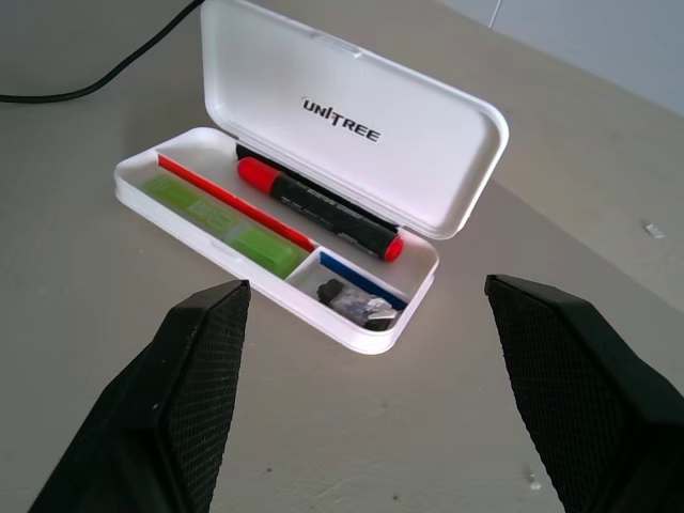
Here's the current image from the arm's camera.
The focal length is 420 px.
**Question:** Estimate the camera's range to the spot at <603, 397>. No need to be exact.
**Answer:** roughly 62mm

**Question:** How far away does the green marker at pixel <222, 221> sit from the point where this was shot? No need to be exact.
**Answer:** roughly 237mm

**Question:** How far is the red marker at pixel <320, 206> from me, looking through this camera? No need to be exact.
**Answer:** roughly 258mm

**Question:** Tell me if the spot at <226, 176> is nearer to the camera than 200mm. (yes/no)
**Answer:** no

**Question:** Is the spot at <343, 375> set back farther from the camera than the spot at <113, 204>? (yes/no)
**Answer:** no

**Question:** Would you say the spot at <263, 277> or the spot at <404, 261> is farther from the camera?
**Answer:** the spot at <404, 261>

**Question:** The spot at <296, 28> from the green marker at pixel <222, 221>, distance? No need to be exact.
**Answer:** roughly 113mm

